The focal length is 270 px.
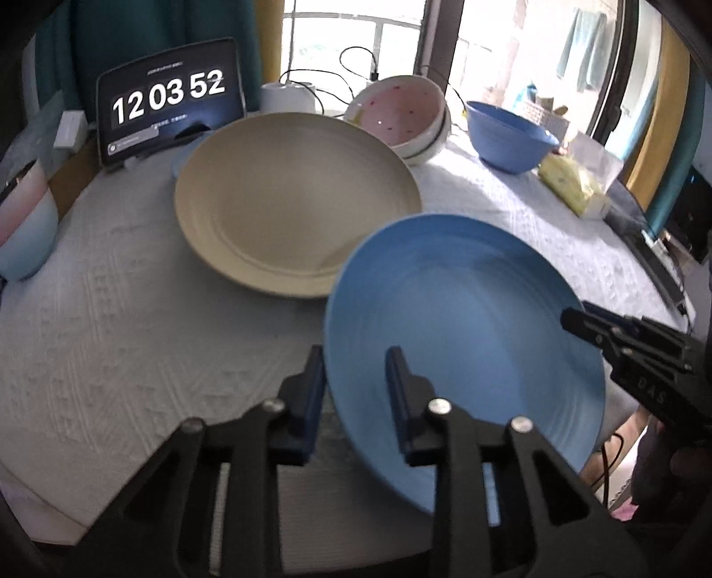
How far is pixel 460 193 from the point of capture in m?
0.282

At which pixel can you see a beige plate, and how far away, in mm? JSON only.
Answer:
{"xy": [294, 200], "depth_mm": 208}

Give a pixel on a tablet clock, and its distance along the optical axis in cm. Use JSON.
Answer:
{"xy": [168, 115], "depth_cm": 27.7}

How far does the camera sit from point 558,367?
13.7cm

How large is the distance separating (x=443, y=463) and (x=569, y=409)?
0.127 m

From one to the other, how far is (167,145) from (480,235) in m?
0.428

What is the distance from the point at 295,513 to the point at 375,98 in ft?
1.292

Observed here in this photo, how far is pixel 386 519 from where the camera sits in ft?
0.303

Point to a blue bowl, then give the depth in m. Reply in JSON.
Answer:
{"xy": [507, 133], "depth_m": 0.277}

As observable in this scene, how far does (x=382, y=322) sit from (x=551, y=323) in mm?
126

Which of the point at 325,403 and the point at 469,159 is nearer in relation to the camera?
the point at 325,403

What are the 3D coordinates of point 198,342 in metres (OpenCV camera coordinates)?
(-0.091, 0.033, 0.140)

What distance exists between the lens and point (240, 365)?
5.34 inches

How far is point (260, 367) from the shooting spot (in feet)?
0.448

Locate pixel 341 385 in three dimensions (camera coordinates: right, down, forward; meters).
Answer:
(-0.005, 0.041, 0.107)

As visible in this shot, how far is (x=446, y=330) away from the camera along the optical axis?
0.495ft

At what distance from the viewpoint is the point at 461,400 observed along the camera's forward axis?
12.9cm

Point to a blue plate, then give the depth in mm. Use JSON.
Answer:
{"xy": [467, 329], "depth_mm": 153}

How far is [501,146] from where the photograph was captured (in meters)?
0.302

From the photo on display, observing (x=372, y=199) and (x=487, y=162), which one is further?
(x=487, y=162)

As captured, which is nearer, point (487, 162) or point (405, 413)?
point (405, 413)
